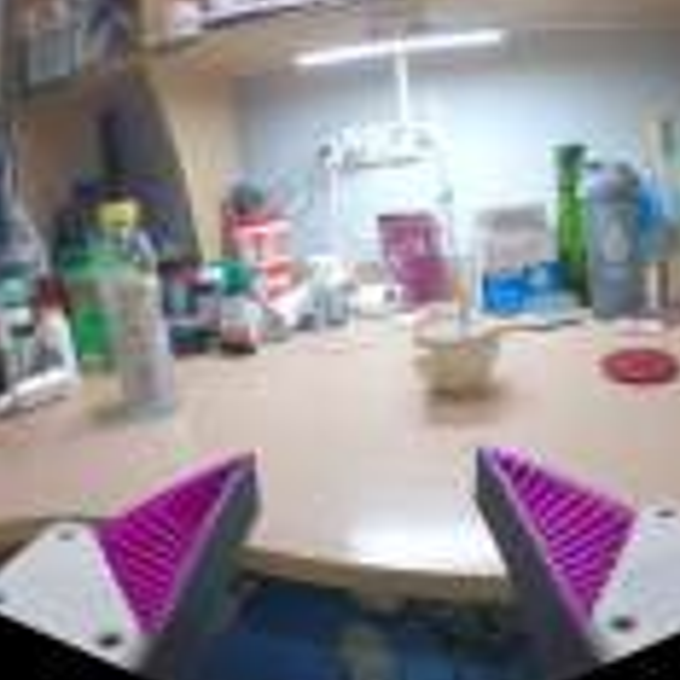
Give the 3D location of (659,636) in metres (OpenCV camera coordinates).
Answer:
(0.048, 0.050, 0.056)

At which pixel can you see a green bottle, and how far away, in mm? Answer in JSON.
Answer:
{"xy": [572, 223], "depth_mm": 711}

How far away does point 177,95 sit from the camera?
0.746m

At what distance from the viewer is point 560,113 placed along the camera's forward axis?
84.3 centimetres

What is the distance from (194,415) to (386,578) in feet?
1.025

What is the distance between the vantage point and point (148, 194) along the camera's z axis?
3.817 feet

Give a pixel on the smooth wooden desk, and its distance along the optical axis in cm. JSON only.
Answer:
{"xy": [618, 450], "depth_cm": 36.0}

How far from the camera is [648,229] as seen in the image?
64.7cm

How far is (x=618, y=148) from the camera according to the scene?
830 mm

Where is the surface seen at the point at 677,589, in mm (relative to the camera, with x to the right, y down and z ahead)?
(57, 47, 65)

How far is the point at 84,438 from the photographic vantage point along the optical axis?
1.596 feet

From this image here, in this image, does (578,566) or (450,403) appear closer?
(578,566)

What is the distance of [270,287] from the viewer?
87.7 centimetres

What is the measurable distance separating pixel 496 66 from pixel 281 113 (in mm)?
463

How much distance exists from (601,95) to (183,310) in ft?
2.879

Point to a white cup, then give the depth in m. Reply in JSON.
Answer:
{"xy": [456, 345], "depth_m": 0.491}

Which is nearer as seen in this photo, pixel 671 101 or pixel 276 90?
pixel 671 101

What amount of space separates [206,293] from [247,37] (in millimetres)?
416

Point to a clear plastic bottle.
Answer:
(130,310)

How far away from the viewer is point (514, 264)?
72.3 centimetres

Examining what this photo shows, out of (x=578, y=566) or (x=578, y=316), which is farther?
(x=578, y=316)
